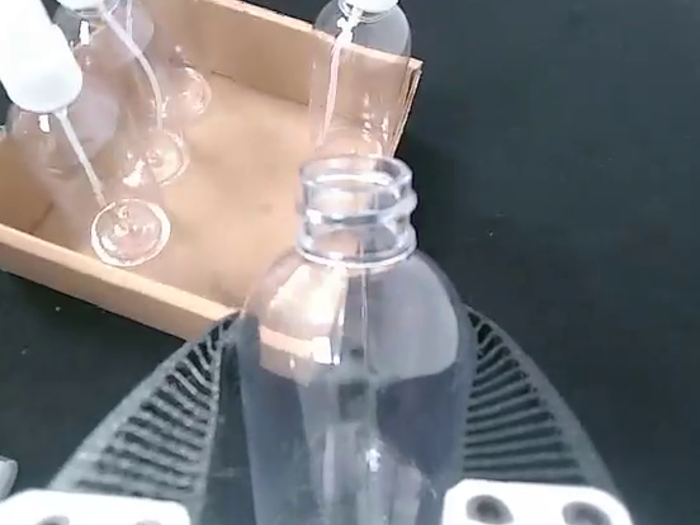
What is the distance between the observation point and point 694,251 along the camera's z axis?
273 mm

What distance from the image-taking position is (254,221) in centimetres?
27.2

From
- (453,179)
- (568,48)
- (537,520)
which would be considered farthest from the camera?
(568,48)

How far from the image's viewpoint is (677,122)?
11.95 inches

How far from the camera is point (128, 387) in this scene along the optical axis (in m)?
0.240

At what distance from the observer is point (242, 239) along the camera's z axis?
0.879ft

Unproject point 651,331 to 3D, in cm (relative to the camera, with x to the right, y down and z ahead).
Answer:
(13.1, 3.0, 25.7)

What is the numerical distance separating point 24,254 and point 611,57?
30.8 centimetres

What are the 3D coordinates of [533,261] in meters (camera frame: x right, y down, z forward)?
(0.085, 0.000, 0.269)

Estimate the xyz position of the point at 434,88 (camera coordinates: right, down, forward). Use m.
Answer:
(0.045, -0.094, 0.308)

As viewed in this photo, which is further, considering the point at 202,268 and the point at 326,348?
the point at 202,268

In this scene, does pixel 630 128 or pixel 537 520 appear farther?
pixel 630 128

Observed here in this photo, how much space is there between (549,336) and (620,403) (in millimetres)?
38

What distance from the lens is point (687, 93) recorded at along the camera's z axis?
1.023ft

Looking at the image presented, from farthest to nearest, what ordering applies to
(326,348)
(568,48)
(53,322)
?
(568,48) → (53,322) → (326,348)

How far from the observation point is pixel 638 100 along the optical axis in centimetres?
30.9

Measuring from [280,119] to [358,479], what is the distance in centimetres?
22.6

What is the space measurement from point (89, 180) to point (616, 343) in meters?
0.226

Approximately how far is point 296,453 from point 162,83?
187 millimetres

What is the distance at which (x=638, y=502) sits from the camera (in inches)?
9.05

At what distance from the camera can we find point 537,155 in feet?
0.960

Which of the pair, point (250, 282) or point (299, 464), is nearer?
point (299, 464)

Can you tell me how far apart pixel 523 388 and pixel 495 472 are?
0.061ft
